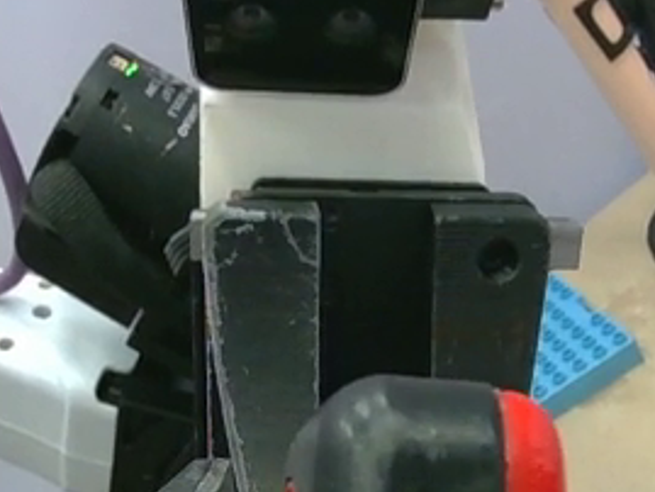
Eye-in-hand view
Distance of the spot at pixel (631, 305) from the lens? 68.5 cm
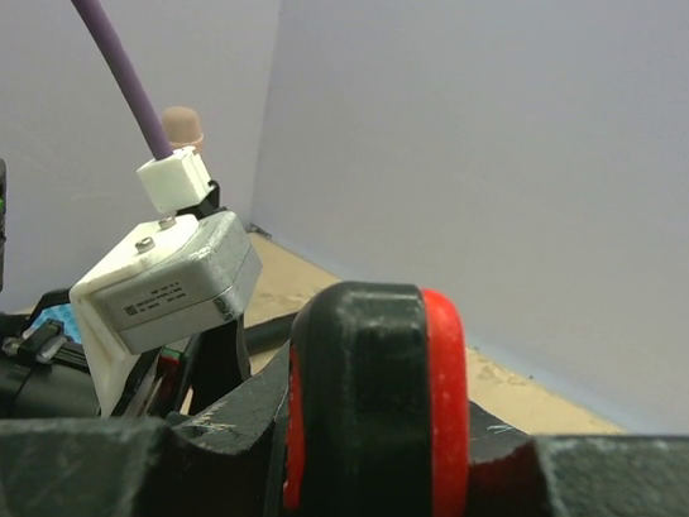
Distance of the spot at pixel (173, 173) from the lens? 17.5 cm
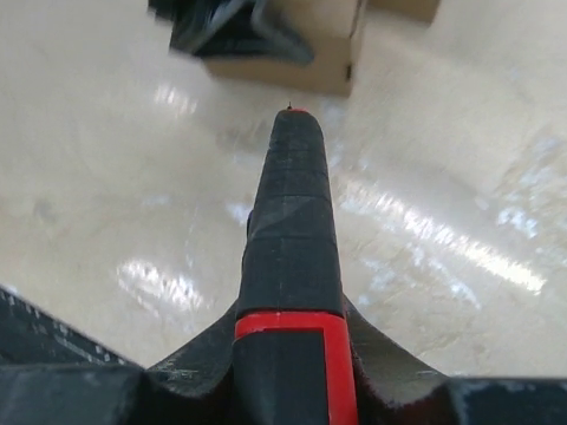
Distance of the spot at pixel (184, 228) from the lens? 35.9 cm
